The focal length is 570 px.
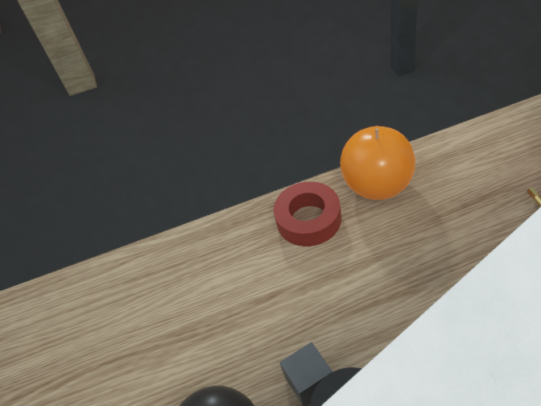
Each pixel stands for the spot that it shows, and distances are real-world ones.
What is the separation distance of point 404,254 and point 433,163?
10.8cm

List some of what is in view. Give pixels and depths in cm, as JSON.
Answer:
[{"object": "cube", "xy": [304, 371], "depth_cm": 39.7}]

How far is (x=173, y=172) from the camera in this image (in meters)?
1.926

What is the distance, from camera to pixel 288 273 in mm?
483

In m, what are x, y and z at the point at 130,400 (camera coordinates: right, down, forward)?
(-0.105, 0.148, 0.434)

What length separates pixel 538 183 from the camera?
19.69 inches

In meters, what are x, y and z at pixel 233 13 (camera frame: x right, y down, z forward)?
(-0.158, -0.823, 2.500)

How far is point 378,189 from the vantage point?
48.3 cm

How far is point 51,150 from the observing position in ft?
6.886

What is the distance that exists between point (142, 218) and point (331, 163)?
621 mm

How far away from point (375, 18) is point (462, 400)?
7.553 feet

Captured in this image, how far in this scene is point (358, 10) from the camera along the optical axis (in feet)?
7.767

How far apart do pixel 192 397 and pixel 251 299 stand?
0.386 feet

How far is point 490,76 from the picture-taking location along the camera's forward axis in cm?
198.4

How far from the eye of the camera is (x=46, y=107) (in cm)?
226.9
